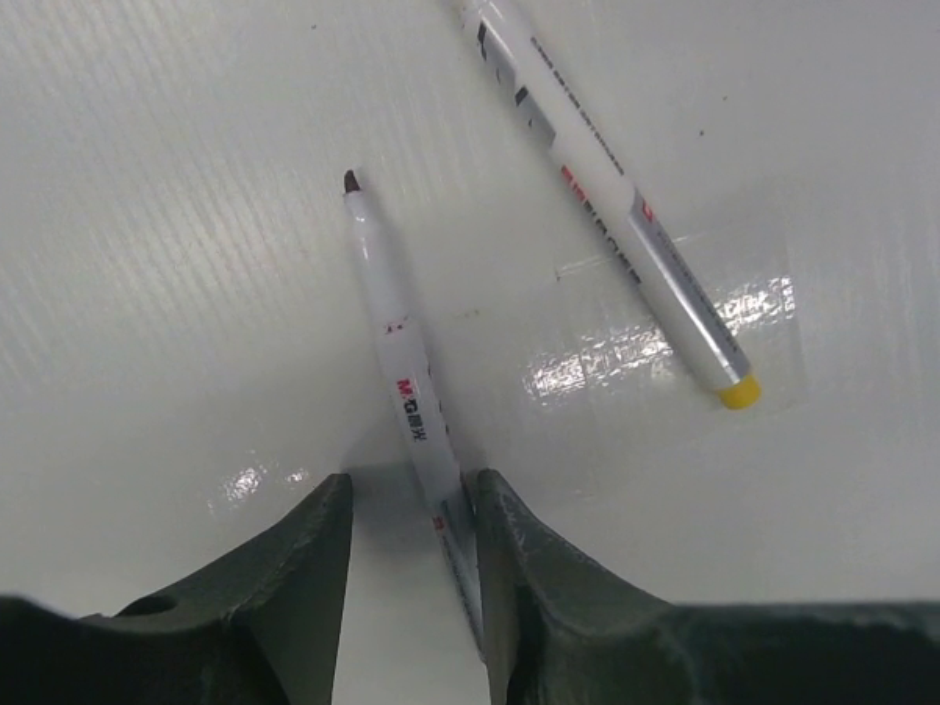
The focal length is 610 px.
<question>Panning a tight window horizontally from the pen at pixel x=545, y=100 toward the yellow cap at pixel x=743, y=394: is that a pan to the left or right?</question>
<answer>right</answer>
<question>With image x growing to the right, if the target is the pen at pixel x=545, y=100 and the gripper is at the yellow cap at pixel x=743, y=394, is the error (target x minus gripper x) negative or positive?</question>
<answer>negative</answer>
